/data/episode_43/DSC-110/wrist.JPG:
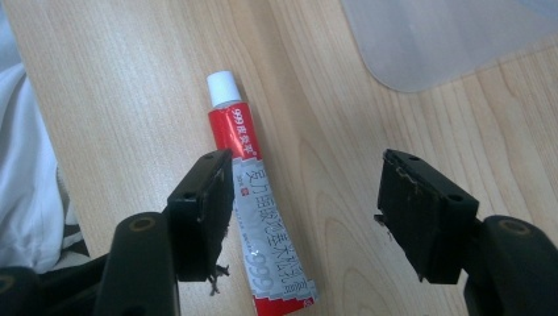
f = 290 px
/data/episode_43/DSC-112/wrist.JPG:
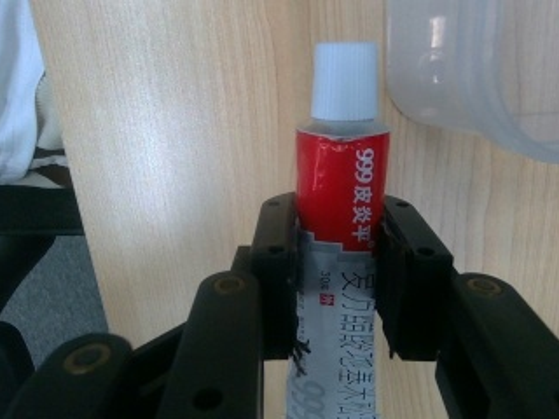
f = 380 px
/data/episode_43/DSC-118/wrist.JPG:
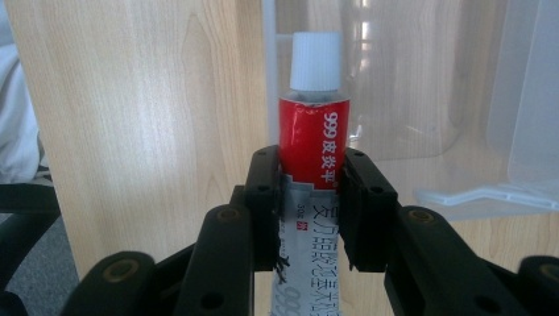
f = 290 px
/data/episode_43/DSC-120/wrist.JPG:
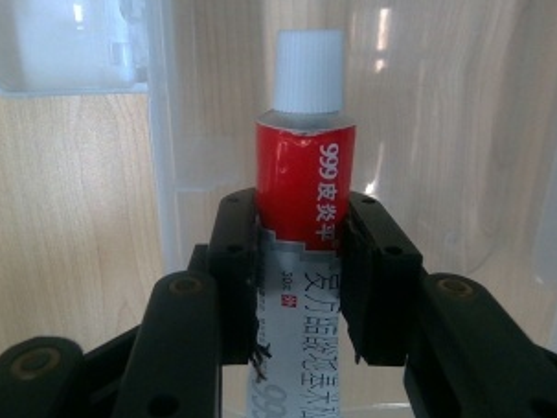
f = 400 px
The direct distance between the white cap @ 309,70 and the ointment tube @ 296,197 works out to 2.7 cm.
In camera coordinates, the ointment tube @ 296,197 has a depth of 8.6 cm.
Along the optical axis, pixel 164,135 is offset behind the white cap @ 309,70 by 12.1 cm.
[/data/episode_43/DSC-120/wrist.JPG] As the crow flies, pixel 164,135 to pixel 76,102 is 4.6 cm.
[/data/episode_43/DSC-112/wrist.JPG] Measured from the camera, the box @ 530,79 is 20.7 cm away.
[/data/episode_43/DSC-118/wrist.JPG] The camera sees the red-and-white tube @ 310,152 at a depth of 8.5 cm.
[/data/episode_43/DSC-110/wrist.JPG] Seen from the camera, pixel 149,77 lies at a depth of 15.6 cm.
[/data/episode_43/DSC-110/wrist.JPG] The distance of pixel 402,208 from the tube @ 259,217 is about 7.2 cm.
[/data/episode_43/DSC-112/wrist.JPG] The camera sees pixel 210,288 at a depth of 7.2 cm.
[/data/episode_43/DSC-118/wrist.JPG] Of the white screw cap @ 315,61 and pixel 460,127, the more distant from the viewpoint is pixel 460,127.
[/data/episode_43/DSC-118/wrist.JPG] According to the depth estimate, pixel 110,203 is 24.1 cm from the camera.
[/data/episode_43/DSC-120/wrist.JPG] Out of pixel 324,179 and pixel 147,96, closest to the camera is pixel 324,179.
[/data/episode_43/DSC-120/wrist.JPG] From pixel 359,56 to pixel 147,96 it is 10.8 cm.
